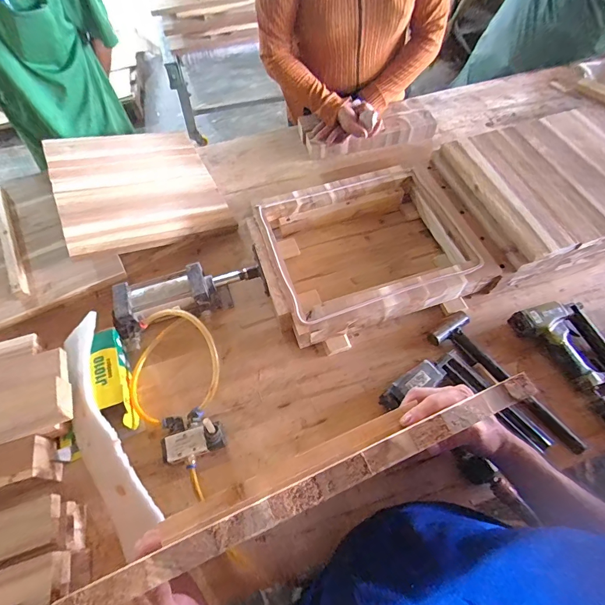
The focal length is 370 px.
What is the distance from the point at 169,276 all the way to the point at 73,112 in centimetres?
62.6

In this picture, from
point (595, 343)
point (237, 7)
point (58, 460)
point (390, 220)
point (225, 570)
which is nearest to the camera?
point (225, 570)

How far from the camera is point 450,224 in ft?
2.556

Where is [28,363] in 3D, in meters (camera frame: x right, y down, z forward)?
(-0.455, 0.100, 0.609)

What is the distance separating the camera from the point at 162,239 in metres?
0.819

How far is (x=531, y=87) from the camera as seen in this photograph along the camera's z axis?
1.230 m

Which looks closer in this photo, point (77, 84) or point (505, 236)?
point (505, 236)

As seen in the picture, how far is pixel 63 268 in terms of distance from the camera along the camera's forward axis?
761mm

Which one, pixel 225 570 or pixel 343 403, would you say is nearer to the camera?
pixel 225 570

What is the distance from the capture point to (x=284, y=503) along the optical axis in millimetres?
277

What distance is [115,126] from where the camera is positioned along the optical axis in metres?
1.052

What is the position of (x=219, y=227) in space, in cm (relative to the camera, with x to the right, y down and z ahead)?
(-19.6, -17.6, 86.9)

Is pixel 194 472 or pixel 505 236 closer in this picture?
pixel 194 472

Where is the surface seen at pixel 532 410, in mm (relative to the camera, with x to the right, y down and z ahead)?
(383, 180, 622)

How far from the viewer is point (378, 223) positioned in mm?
898

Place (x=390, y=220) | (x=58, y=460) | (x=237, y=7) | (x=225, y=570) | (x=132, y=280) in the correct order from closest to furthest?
(x=225, y=570), (x=58, y=460), (x=132, y=280), (x=390, y=220), (x=237, y=7)

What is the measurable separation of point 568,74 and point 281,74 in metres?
0.972

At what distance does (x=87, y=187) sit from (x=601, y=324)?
110.2 cm

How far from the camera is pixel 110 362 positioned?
65.2 cm

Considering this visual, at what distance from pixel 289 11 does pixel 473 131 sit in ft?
2.032

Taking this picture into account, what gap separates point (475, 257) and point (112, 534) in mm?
793

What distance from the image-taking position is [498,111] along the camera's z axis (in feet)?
3.871

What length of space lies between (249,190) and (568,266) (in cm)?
73.8
